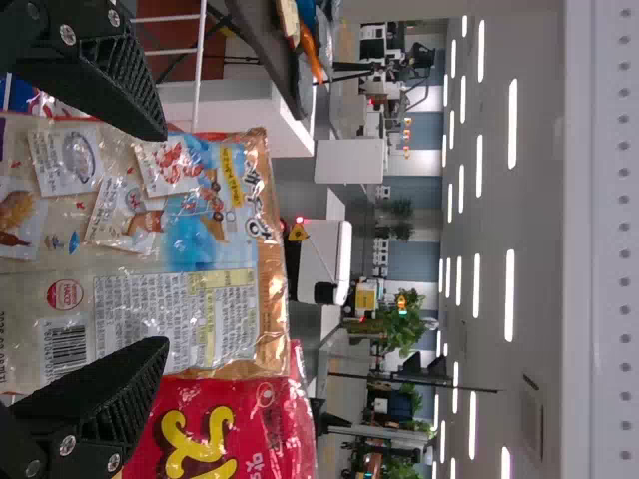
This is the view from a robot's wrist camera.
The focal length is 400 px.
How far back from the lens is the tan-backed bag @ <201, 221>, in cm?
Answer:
22.8 cm
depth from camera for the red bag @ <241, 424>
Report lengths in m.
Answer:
0.249 m
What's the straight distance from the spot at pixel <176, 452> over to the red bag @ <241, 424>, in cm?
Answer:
4.1 cm
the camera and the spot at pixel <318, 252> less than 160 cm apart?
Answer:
no
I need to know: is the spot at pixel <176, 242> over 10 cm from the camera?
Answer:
yes
